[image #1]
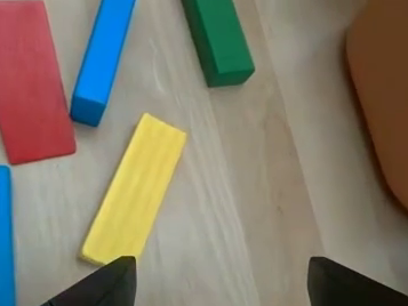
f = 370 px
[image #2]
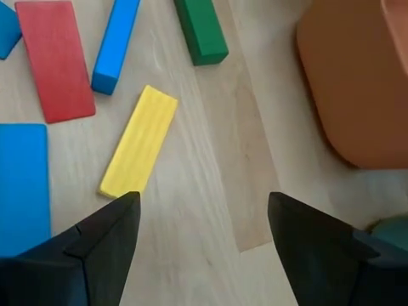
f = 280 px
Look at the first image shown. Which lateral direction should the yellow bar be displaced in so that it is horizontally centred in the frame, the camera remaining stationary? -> right
